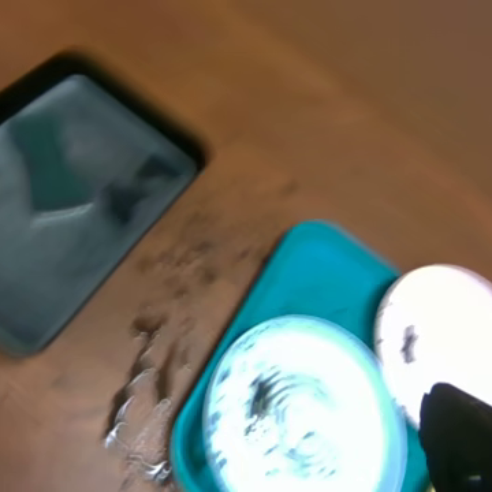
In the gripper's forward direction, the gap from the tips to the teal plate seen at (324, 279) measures 0.33 m.
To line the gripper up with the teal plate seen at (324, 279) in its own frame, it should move 0.12 m right and 0.16 m down.
